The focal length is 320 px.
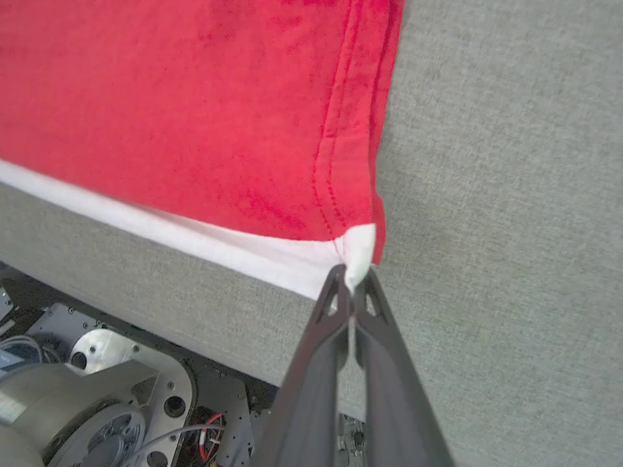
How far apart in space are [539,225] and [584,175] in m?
0.029

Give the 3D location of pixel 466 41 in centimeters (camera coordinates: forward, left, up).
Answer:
(14.1, -6.9, 8.6)

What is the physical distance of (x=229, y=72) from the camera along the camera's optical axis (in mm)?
165

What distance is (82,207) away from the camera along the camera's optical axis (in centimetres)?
19.7

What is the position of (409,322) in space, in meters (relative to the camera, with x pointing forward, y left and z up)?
(0.151, -0.048, -0.044)

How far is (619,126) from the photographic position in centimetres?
12.6

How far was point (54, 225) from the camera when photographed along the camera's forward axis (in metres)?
0.213

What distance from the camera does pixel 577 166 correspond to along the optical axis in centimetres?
13.0

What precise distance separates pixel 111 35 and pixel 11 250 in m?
0.151

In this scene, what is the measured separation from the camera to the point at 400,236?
0.507 ft

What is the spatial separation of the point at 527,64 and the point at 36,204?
11.15 inches

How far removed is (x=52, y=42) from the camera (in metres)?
0.192

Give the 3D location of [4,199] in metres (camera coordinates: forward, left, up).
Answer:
(0.226, 0.197, 0.021)

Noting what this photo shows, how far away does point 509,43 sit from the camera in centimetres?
13.6

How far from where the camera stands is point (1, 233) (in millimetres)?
228

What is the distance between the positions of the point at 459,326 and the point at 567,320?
50mm

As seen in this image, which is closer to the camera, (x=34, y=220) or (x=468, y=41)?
(x=468, y=41)

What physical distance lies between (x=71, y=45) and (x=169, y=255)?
0.123 m

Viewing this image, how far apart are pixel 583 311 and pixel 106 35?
281mm
